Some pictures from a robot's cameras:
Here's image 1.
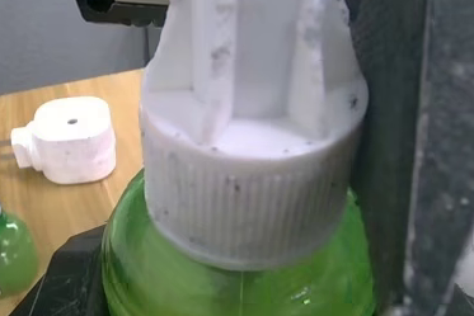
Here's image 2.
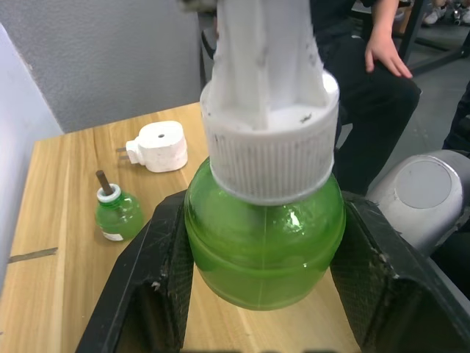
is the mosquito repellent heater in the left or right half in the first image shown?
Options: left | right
left
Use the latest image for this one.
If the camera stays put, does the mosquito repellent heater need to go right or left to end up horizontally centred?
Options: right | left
right
